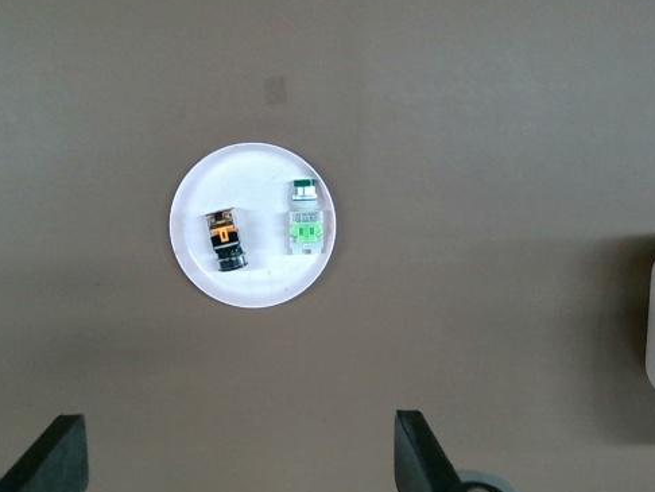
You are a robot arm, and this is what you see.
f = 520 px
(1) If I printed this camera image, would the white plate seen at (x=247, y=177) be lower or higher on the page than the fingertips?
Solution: higher
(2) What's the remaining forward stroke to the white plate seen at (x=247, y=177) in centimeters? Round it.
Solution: 43 centimetres
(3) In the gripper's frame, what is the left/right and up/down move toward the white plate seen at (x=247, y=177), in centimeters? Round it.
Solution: 2 centimetres left, 8 centimetres up
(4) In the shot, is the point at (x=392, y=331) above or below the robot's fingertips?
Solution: above
